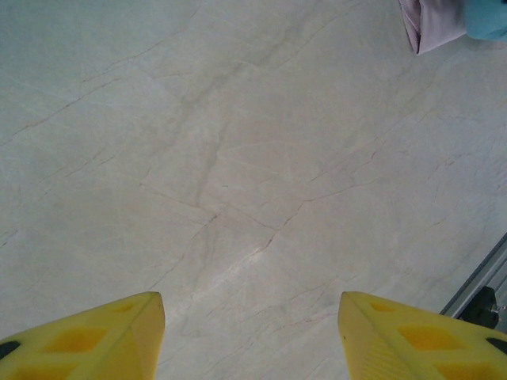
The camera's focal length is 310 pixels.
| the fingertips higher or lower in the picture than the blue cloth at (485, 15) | lower |
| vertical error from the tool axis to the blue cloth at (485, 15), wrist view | up by 3.7 in |
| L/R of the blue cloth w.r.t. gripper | right |
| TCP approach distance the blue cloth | 10.6 in |
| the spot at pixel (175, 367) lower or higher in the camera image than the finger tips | lower |
